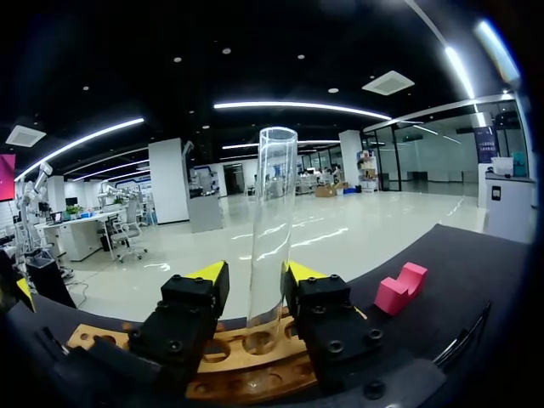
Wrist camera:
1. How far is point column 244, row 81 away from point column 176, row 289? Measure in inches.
approx. 141.4 in
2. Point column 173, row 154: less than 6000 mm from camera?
yes
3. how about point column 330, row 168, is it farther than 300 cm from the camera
yes
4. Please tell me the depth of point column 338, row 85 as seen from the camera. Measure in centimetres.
approx. 307.5 cm
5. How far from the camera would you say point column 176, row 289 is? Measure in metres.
approx. 0.067 m
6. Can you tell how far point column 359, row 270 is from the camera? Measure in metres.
approx. 1.505 m
